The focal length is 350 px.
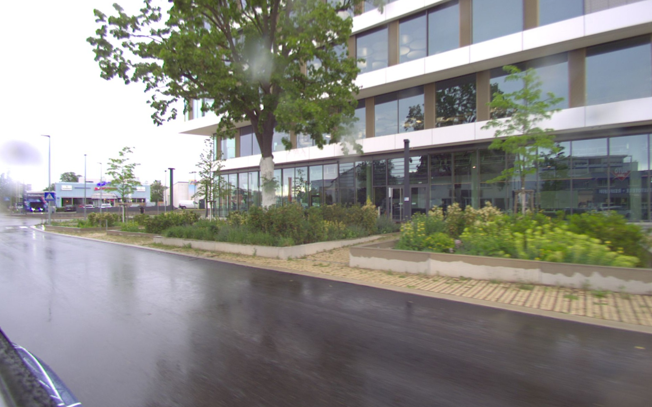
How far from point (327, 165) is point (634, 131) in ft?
63.9

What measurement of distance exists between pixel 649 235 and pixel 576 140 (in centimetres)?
1523

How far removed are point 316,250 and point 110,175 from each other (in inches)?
975

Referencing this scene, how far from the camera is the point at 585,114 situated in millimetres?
18187

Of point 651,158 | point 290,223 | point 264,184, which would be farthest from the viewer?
point 651,158

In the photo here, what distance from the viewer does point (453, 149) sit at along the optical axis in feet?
75.9

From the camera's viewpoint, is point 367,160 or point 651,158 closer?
point 651,158

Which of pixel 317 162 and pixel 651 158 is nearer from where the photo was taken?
pixel 651 158

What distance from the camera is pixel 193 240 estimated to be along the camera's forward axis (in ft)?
42.0

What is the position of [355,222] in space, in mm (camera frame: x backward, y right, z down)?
(-15270, 1269, 822)

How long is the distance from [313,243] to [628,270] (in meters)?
8.61

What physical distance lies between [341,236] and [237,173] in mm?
24776

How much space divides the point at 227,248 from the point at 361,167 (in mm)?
59284

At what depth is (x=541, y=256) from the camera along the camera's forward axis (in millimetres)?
6542

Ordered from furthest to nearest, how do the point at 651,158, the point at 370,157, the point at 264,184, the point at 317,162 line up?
the point at 317,162 → the point at 370,157 → the point at 651,158 → the point at 264,184

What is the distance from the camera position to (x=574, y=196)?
63.9 ft

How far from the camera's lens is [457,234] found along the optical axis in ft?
39.0

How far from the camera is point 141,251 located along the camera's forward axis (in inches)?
497

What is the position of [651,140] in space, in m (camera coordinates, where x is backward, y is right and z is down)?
(-17.63, 16.28, -3.07)

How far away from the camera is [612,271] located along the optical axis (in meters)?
5.59

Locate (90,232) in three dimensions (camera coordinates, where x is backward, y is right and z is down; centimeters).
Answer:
(-2319, -1601, 189)

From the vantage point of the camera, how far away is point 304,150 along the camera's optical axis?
1183 inches

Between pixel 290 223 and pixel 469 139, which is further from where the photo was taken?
pixel 469 139
